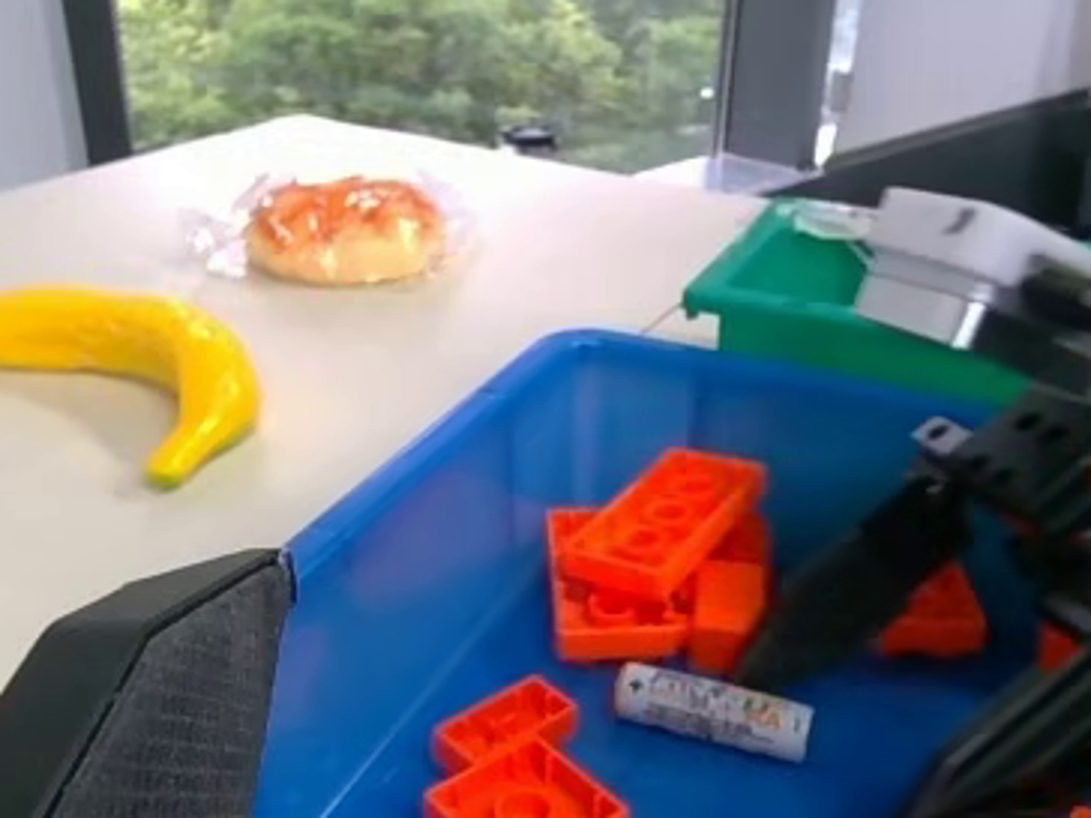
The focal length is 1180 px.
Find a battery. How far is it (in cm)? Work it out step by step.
Pixel: (711, 711)
Edges: (617, 685), (808, 736)
Size in pixels = sqrt((808 - 617)^2 + (736 - 685)^2) = 198 px
Real size: about 4.7 cm
Distance from the camera = focal length * real size / size in pixels = 1180 * 4.7 / 198 = 28.0 cm
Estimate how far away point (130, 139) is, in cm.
88.9
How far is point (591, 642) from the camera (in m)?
0.297
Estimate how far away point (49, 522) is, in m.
0.367
